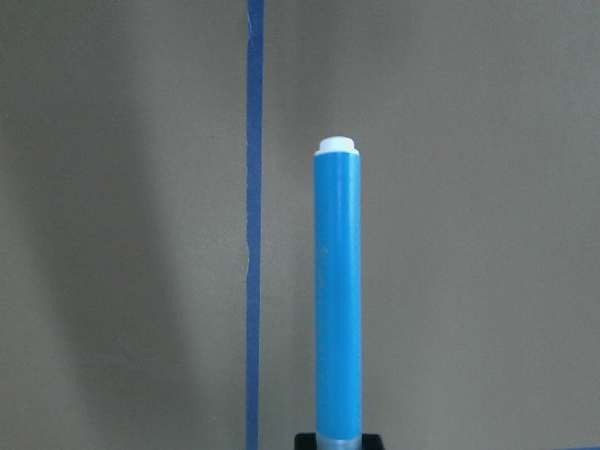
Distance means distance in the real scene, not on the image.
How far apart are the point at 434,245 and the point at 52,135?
27.4 centimetres

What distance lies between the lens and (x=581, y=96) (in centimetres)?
29.7

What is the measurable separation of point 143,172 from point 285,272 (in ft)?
0.400

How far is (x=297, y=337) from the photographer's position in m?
0.341

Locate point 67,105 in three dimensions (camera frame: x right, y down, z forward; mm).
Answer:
(-146, -74, 271)

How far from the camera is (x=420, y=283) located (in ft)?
1.101

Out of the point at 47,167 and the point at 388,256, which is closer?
the point at 47,167

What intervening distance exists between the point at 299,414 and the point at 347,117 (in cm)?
24.8

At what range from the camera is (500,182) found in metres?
0.313

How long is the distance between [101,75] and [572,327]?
405 millimetres

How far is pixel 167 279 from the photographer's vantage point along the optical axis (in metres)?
0.316

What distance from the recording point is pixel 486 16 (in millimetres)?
274

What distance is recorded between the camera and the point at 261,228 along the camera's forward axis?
0.309 m

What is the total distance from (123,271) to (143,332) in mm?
52

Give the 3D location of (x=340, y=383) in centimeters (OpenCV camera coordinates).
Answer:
(1.2, 4.9, 13.2)

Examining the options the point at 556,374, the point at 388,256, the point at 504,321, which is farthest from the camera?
the point at 556,374

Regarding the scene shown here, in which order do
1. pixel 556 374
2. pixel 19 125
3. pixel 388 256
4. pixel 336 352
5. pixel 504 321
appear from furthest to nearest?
pixel 556 374, pixel 504 321, pixel 388 256, pixel 19 125, pixel 336 352

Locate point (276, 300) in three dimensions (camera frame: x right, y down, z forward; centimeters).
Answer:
(-1.8, 5.9, 32.9)

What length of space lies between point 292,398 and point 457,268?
17.2 cm

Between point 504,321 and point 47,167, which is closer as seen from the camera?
point 47,167

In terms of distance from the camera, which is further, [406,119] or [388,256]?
[388,256]

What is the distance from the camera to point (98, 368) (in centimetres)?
33.6

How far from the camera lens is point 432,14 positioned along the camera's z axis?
10.66 inches
